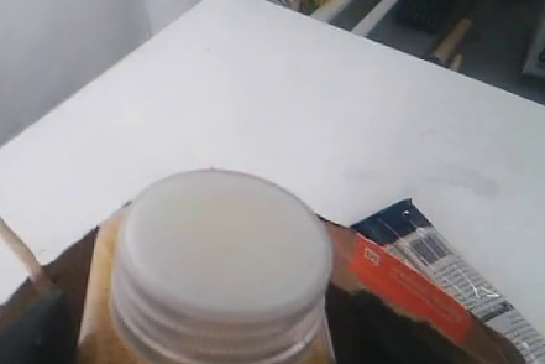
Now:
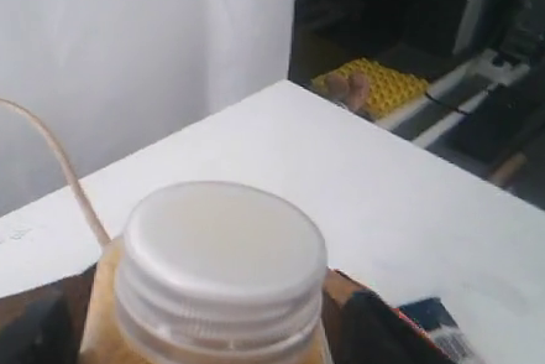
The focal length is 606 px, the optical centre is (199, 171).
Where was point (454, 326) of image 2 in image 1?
[428, 226]
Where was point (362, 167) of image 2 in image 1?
[318, 72]
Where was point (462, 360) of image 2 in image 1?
[440, 262]
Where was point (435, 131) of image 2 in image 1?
[381, 10]
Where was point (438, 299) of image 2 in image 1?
[409, 199]
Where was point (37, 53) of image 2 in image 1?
out of view
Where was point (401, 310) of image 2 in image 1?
[375, 219]
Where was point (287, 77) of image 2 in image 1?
out of view
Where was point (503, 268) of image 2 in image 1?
[469, 157]
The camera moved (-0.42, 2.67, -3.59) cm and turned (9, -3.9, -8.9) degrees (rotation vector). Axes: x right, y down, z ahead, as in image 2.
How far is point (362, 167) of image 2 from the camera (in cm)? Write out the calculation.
Same point in image 1: (318, 72)
Lens distortion: small
Corrected for the turn = (318, 72) rotated by (-9, 3.9, 8.9) degrees = (367, 190)
Shift in y = 190 - 167 = 23 px
Pixels from centre = 190 - 171 = 19 px
Depth = (focal length * move down - pixels from centre * move ahead) / shift = (606 * 2.67 - 19 * (-3.59)) / 23 = (1618.02 - (-68.21)) / 23 = 1686.23 / 23 = 73.3 cm
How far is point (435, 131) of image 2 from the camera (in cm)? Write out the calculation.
Same point in image 1: (381, 10)
Lens distortion: small
Corrected for the turn = (381, 10) rotated by (-9, 3.9, 8.9) degrees = (437, 139)
Shift in y = 139 - 131 = 8 px, too small to triangulate
Estimated depth ~ 200.4 cm
